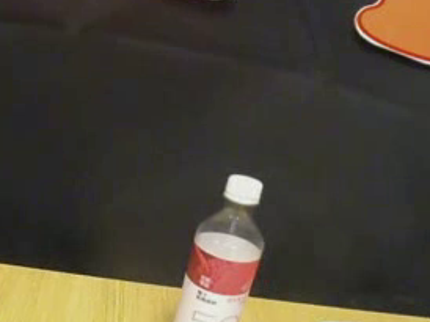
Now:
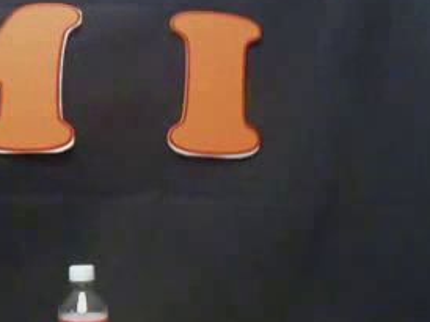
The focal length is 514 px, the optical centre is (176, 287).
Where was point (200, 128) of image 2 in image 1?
[396, 17]
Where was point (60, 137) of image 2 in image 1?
out of view
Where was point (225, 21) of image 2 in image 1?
out of view
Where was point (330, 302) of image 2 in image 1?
out of view
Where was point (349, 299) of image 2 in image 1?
out of view
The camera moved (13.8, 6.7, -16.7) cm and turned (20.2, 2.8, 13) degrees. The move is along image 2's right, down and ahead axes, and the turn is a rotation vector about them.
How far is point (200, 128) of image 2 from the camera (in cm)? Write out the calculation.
Same point in image 1: (396, 17)
Lens distortion: too large to triangulate
Estimated depth ~ 80.3 cm
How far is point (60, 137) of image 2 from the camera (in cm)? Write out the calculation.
Same point in image 1: out of view, so can't triangulate
Estimated depth ~ 76.8 cm
